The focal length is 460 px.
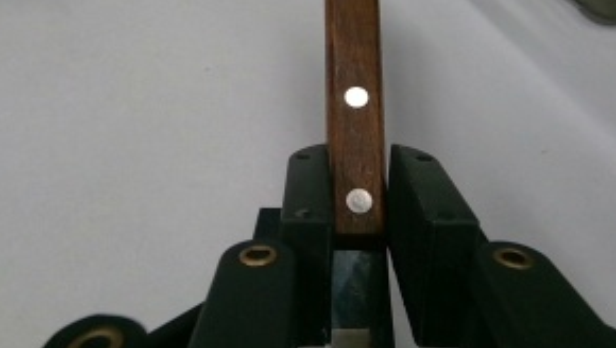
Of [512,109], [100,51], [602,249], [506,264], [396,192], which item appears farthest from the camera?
[100,51]

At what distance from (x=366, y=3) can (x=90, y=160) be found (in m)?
0.107

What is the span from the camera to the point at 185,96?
0.544 feet

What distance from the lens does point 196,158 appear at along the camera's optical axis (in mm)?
154

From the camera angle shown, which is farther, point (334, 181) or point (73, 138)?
point (73, 138)

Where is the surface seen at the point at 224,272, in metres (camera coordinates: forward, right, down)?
(0.067, -0.012, 0.014)

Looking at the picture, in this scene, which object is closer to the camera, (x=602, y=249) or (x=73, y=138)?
(x=602, y=249)

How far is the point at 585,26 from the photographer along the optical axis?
16.3cm

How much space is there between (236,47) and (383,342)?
0.422 ft

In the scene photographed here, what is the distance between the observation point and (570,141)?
0.143 metres

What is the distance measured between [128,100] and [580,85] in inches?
6.22

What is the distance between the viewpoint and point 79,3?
0.642ft

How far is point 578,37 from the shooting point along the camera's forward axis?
161 millimetres

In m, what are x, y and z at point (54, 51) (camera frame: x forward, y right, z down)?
(0.183, -0.102, -0.049)

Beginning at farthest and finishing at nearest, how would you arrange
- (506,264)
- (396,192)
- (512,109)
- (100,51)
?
(100,51) → (512,109) → (396,192) → (506,264)

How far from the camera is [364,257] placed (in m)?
0.086

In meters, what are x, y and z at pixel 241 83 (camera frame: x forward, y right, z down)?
(0.166, -0.024, -0.033)

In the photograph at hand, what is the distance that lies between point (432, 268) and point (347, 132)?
33 millimetres

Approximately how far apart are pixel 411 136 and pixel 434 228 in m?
0.082

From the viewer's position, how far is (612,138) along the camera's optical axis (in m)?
0.142

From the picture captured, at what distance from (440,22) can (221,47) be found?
8.4 cm

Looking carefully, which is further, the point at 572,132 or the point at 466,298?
the point at 572,132

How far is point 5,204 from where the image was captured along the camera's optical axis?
15.3 centimetres
